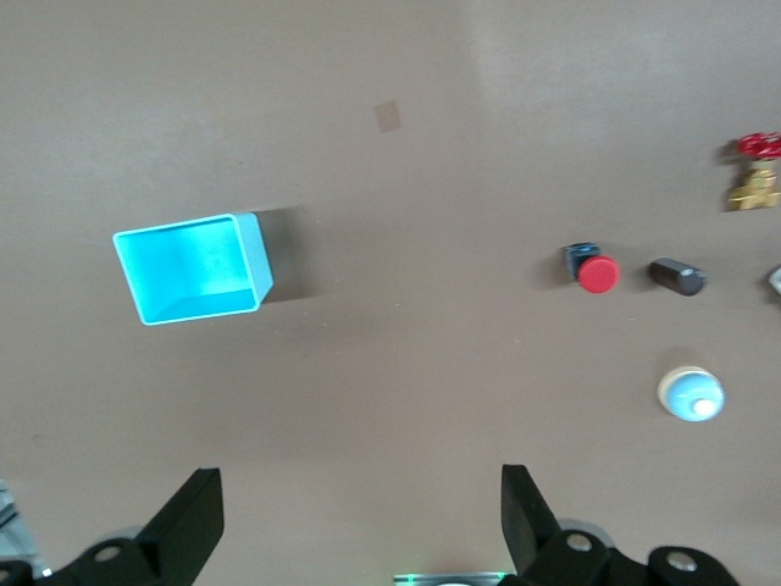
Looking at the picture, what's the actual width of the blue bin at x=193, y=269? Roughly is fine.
153 mm
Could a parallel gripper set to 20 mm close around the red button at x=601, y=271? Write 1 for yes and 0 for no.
0
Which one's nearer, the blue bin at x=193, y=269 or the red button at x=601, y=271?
The red button
